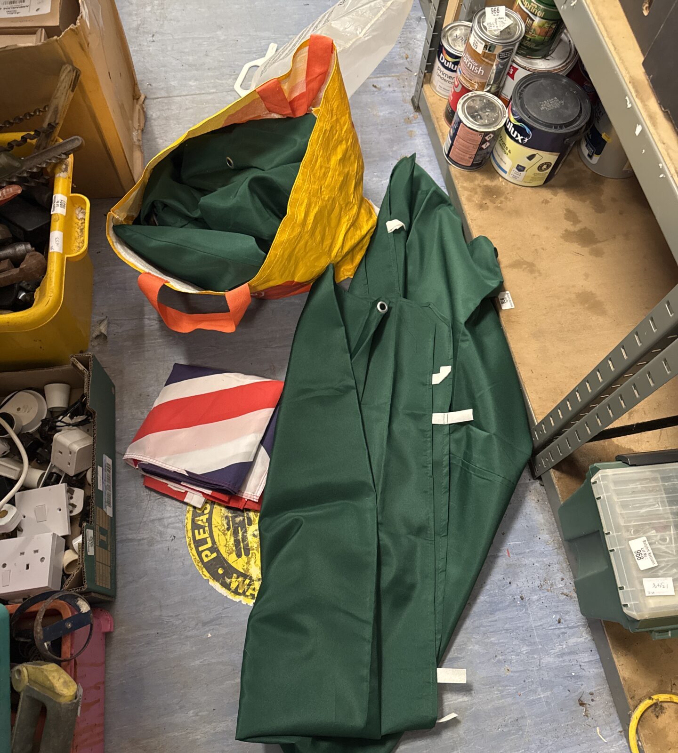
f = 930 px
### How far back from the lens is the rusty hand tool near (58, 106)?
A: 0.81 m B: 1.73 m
B

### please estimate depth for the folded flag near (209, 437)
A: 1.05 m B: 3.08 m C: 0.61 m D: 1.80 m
D

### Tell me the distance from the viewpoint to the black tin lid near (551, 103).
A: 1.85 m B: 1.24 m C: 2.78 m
A

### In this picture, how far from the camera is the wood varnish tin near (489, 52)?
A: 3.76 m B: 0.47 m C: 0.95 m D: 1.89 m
D

